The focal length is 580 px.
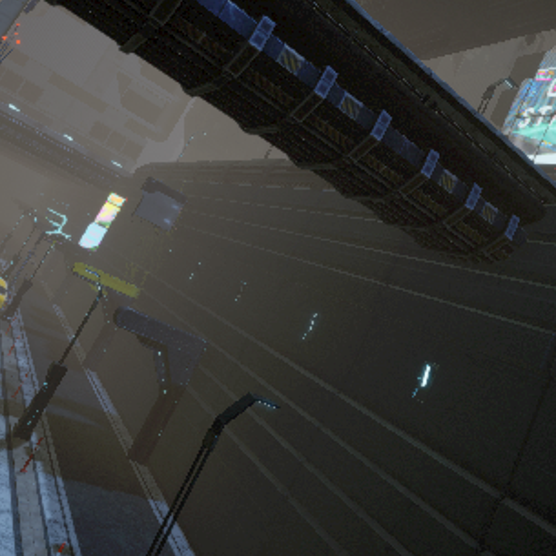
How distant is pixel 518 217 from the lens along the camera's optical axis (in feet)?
39.3

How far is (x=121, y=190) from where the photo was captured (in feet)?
176

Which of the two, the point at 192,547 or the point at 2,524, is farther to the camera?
the point at 192,547

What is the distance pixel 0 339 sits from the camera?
32.4 metres

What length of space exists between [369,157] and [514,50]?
3830cm

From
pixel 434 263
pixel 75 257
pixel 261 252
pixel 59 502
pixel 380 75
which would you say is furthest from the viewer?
pixel 75 257

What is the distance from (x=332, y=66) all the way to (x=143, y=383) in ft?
70.5

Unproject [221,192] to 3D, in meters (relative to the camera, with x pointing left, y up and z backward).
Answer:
(2.80, 4.64, -31.31)

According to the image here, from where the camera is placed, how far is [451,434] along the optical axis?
12344 mm

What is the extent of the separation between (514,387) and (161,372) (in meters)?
15.1

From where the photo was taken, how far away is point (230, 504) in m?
18.3

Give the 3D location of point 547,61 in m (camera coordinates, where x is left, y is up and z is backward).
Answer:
(-15.15, 12.22, -29.77)

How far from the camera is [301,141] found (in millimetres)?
10968

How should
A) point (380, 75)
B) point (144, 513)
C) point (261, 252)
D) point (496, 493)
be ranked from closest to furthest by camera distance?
point (380, 75) < point (496, 493) < point (144, 513) < point (261, 252)

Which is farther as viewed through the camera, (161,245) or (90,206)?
(90,206)

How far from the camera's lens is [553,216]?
12.0 m

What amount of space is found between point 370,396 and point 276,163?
17.2m

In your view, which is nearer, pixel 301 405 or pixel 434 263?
pixel 434 263

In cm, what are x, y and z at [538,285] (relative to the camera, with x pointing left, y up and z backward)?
(-549, -15, -1164)

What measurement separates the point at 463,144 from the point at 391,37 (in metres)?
2.77

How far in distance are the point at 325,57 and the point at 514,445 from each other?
8.01 metres

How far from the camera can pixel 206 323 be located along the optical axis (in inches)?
986

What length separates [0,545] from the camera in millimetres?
14835
